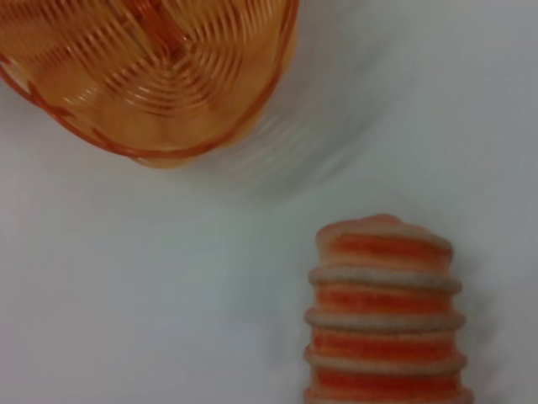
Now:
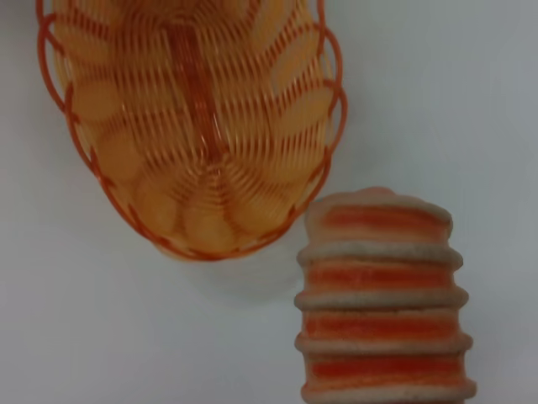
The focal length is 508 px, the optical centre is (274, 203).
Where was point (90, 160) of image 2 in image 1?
[29, 93]
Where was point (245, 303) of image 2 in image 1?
[276, 200]
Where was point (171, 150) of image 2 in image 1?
[129, 63]
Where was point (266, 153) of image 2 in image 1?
[233, 25]
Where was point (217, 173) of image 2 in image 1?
[186, 68]
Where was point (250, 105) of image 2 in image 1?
out of view
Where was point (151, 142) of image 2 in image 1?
[105, 64]
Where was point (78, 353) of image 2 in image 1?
[118, 312]
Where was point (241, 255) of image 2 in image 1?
[235, 135]
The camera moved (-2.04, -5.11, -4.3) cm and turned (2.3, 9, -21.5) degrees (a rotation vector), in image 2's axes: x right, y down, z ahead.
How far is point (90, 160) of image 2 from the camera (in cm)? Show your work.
Same point in image 1: (29, 93)
Lens distortion: small
Without the rotation = (29, 93) rotated by (-2.3, -9, 21.5) degrees = (-12, 2)
Shift in y = 2 - 160 = -158 px
Pixels from centre = 2 - 203 = -201 px
Depth = (focal length × move down - pixels from centre × move ahead) / shift = (508 × (-5.11) - (-201) × (-4.3)) / (-158) = (-2595.88 - 864.3) / (-158) = -3460.18 / (-158) = 21.9 cm
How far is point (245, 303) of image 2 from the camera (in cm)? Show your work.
Same point in image 1: (276, 200)
Lens distortion: small
Without the rotation = (276, 200) rotated by (-2.3, -9, 21.5) degrees = (195, 206)
Shift in y = 206 - 303 = -97 px
Pixels from centre = 206 - 203 = 3 px
Depth = (focal length × move down - pixels from centre × move ahead) / shift = (508 × (-5.11) - 3 × (-4.3)) / (-97) = (-2595.88 - (-12.9)) / (-97) = -2582.98 / (-97) = 26.6 cm
